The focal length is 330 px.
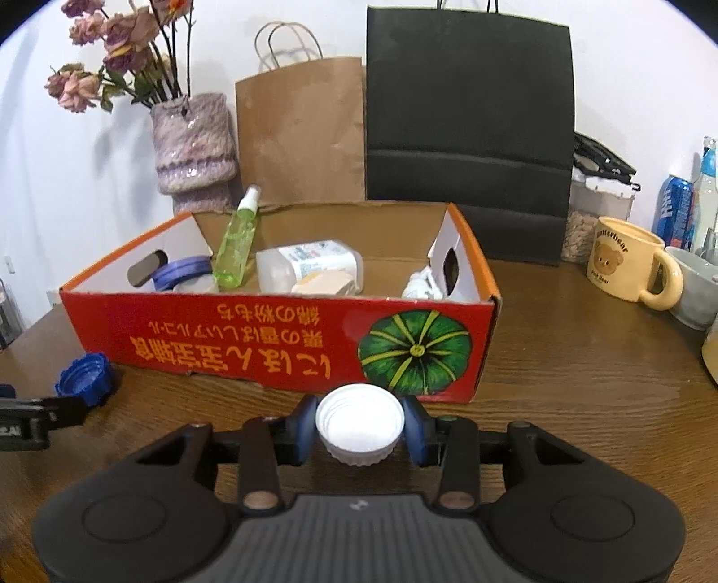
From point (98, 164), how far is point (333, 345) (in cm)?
79.7

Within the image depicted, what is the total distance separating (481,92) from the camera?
0.969 feet

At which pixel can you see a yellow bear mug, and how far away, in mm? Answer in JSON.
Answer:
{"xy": [628, 263], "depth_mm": 278}

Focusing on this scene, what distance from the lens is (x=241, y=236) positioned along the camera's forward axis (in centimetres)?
32.9

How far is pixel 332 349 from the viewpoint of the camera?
0.583 ft

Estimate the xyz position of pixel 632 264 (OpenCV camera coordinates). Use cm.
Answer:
(30.4, -6.7, 27.6)

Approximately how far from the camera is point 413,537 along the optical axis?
0.152ft

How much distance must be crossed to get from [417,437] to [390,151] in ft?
1.142

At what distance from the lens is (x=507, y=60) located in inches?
10.44

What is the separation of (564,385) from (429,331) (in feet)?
0.392

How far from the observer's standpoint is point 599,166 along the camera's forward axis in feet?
1.005

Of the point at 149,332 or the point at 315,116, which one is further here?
the point at 315,116

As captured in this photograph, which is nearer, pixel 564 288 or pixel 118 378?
pixel 118 378

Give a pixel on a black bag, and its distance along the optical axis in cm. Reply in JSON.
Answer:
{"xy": [469, 130], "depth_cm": 32.3}

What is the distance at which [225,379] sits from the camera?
214 mm

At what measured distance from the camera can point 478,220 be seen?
0.373 meters

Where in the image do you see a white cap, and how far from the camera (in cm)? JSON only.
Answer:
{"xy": [359, 422], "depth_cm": 12.6}

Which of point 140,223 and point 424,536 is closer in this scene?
point 424,536

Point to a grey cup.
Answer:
[696,287]

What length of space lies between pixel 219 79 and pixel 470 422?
2.028ft

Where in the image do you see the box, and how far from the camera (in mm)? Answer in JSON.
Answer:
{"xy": [278, 341], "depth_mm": 180}

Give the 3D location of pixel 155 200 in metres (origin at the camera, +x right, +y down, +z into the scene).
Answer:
(-0.425, -0.257, 0.563)
